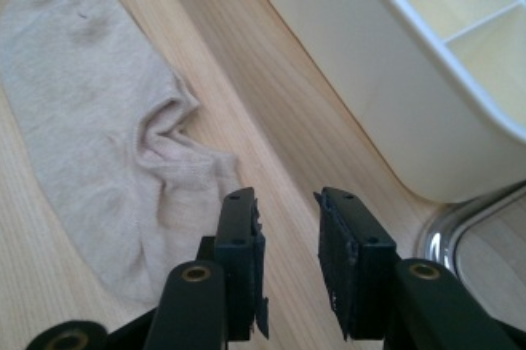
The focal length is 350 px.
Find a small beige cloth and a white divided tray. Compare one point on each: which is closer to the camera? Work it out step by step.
Small beige cloth: at (135, 184), depth ≈ 17.0 cm
White divided tray: at (462, 75), depth ≈ 9.5 cm
Depths: 9.5 < 17.0
Answer: white divided tray
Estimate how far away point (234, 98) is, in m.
0.182
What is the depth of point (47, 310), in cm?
15.5
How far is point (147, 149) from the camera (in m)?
0.175
